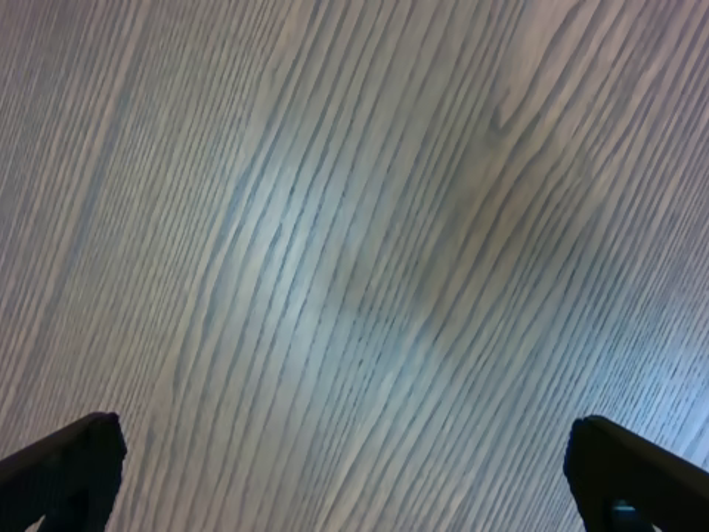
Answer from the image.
Say the depth of the spot at (256,509). [centimetres] Answer in a sentence. -> That's 29 centimeters.
The spot at (256,509) from the spot at (457,280), distance, in centimetres? Tell me briefly. -> Close to 19 centimeters.
Say how far the spot at (501,40) is from the spot at (200,340). [centimetres] Tell me briefly. -> Approximately 24 centimeters.
From this vantage point, how far off is the spot at (501,40), in centimetres? Tell me briefly. -> Somewhere near 26 centimeters.
depth from camera for the spot at (242,130)
[centimetres] Tell me briefly. -> About 27 centimeters from the camera.
Please verify whether the lens is less than 10 centimeters from the spot at (288,353). Write 1 for yes and 0 for no. -> 0
